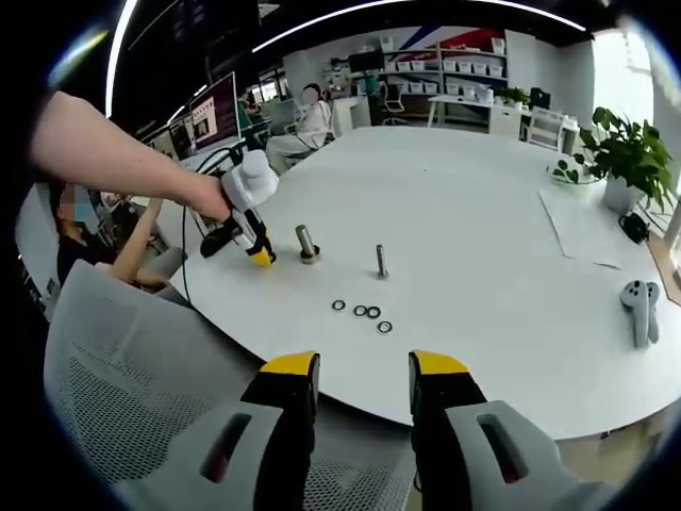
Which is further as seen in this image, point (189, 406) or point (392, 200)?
point (392, 200)

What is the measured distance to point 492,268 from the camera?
309mm

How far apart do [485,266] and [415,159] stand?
48.4 cm

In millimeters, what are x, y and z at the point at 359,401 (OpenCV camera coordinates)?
(7, 165, 212)

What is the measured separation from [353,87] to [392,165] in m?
5.133

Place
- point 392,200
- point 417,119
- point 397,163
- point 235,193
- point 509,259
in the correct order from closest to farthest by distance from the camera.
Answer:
point 235,193, point 509,259, point 392,200, point 397,163, point 417,119

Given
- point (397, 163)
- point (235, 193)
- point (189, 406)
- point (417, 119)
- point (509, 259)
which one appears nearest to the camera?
point (189, 406)

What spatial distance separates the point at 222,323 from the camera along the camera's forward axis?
321 millimetres

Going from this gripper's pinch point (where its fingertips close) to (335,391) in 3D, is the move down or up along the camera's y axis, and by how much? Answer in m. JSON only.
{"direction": "down", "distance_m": 0.103}

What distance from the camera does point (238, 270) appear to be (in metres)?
0.411

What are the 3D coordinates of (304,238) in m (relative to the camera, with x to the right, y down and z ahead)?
(-0.079, -0.026, 0.360)

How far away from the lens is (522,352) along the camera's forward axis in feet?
0.667

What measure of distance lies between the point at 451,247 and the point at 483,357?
0.197m

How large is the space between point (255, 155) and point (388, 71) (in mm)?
6668

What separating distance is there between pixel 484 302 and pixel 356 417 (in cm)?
22.5

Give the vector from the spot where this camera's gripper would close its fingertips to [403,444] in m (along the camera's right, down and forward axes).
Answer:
(0.041, 0.142, 0.038)

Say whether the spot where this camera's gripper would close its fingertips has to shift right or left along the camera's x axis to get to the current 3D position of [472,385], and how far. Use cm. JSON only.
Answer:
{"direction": "right", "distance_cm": 3.7}

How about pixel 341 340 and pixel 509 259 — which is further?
pixel 509 259

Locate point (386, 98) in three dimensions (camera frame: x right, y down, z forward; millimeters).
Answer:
(820, -3818, 4447)

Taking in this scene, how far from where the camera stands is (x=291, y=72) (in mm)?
3971

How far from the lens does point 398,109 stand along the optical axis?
4590 millimetres

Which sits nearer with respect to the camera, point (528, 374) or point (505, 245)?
point (528, 374)

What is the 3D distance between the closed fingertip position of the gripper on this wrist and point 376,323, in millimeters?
163

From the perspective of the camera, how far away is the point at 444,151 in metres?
0.697

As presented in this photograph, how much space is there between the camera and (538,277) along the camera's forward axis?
0.273 meters

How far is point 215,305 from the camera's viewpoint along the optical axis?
35.4 cm

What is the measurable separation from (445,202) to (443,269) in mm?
202
